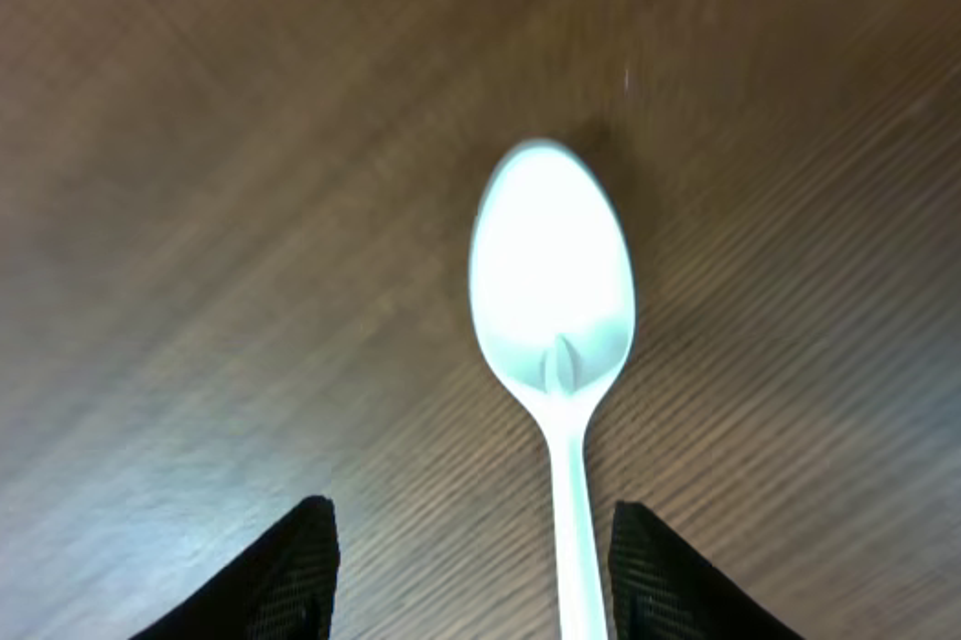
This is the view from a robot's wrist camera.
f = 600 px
Figure out whether the white spoon lies left or right of the hand.

Should be right.

Advance the TCP 120 mm along its approach direction: would it remain short of the white spoon? (yes/no)

no

